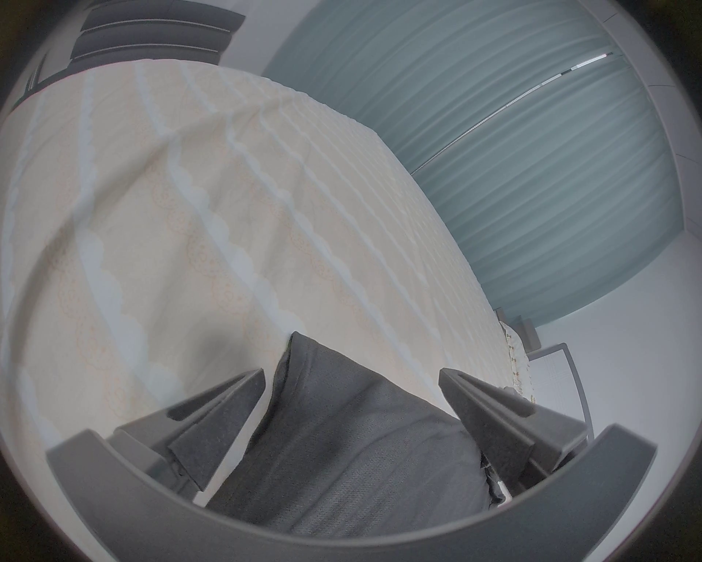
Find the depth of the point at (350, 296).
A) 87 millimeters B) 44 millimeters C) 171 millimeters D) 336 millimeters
C
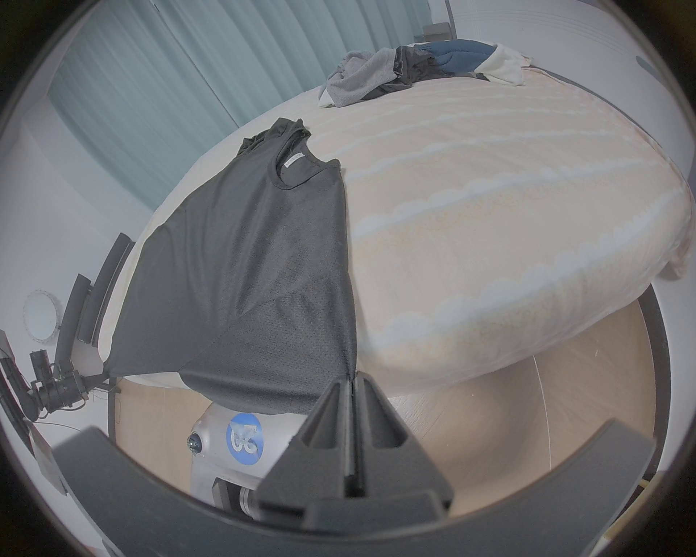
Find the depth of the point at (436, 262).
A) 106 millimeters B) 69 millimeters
A
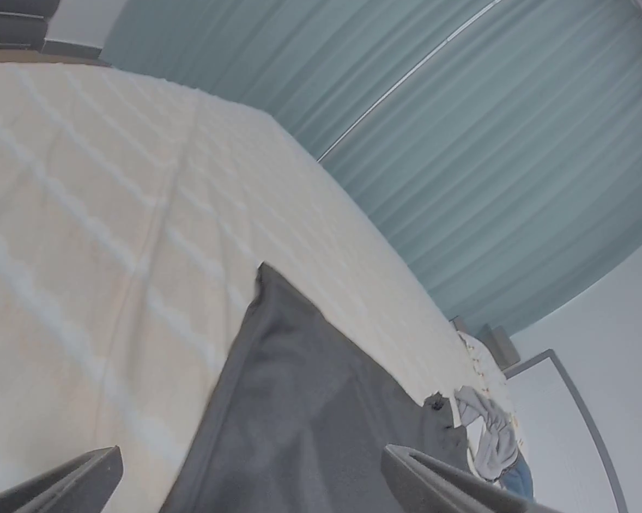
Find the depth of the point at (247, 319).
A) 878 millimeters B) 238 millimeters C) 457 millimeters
B
